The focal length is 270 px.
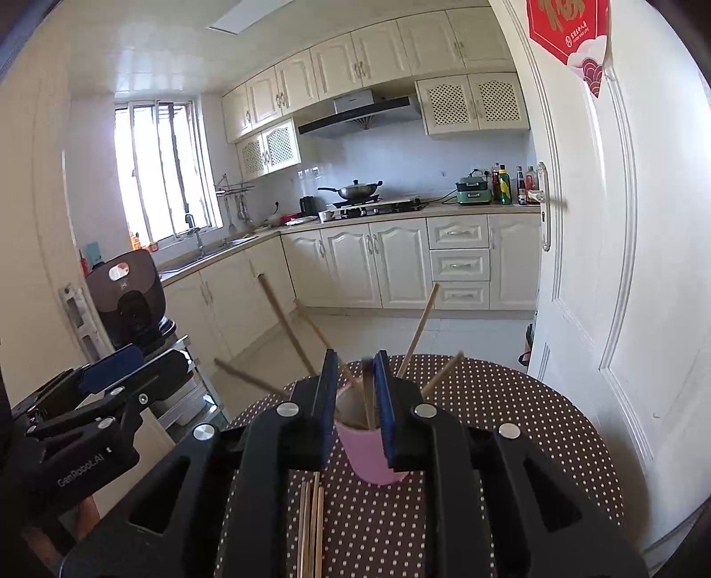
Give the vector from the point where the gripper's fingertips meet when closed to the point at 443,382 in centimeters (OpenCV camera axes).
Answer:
(13.4, 10.3, 25.7)

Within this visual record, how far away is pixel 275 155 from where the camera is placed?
6.918 feet

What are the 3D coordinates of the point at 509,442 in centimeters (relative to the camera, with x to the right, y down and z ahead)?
(4.4, 4.4, 6.1)

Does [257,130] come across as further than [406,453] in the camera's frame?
Yes

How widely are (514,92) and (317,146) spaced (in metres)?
1.68

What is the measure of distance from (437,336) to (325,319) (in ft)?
2.93

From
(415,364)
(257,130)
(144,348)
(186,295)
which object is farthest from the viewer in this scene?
(257,130)

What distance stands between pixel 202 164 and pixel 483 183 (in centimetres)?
225.1

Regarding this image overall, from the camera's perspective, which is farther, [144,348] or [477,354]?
[477,354]

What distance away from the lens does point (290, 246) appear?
6.950ft

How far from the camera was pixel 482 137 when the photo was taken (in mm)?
1628

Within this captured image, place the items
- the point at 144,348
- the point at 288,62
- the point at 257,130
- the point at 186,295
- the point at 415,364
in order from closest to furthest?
1. the point at 415,364
2. the point at 144,348
3. the point at 186,295
4. the point at 288,62
5. the point at 257,130

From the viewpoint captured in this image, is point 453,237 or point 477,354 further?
point 453,237

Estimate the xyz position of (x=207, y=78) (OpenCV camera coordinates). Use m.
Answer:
(-1.216, -1.759, 1.521)

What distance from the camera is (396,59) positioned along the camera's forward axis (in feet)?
4.42

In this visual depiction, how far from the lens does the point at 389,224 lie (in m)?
1.74

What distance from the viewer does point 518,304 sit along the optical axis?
158.3 cm

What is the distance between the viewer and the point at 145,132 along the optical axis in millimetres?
1436

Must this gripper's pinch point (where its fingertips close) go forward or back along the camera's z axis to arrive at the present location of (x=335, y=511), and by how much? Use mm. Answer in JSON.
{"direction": "forward", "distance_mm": 91}

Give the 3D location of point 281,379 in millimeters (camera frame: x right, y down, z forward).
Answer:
(-424, 519, 1516)

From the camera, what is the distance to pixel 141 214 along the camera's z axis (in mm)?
1543

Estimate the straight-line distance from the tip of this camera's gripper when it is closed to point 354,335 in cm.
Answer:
172.3

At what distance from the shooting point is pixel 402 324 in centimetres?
186.7

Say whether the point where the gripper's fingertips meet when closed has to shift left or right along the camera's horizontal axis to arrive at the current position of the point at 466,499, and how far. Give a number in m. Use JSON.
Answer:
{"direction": "right", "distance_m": 0.024}

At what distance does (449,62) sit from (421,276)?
1.49m

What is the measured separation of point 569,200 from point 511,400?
1.501 feet

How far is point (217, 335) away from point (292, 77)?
1.99 m
